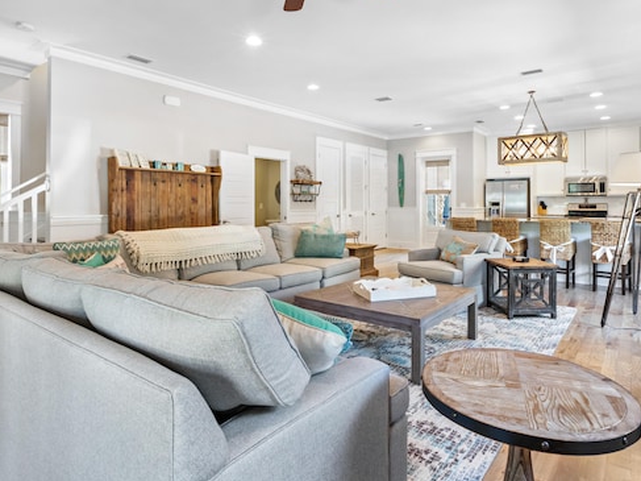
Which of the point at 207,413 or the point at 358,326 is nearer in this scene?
the point at 207,413

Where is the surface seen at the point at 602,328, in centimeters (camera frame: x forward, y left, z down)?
(380, -253, 79)

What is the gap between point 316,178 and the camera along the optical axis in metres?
7.75

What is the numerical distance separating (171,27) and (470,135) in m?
6.36

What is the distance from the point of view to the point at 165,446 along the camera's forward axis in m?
0.81

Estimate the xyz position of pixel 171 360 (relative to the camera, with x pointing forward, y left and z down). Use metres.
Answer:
(1.01, 0.34, 0.28)

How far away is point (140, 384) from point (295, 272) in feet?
11.6

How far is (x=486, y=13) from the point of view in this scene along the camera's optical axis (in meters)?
3.62

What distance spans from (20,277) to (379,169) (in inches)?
326

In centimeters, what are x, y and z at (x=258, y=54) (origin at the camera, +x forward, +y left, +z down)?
(463, 64, -194)

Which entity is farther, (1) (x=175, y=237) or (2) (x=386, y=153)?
(2) (x=386, y=153)

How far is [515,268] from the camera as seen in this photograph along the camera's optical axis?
406 cm

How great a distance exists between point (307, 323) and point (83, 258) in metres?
2.60

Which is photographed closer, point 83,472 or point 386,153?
point 83,472

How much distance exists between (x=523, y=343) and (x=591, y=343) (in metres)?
0.57

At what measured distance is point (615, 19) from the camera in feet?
12.1

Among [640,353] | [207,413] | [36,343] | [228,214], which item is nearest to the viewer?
[207,413]

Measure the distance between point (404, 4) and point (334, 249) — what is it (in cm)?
262

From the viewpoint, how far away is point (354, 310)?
2960 mm

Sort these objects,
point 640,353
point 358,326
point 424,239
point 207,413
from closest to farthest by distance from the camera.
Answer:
point 207,413, point 640,353, point 358,326, point 424,239

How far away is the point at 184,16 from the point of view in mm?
3750

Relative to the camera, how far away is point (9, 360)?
1.41 meters

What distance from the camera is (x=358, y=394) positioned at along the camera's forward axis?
1.28 meters
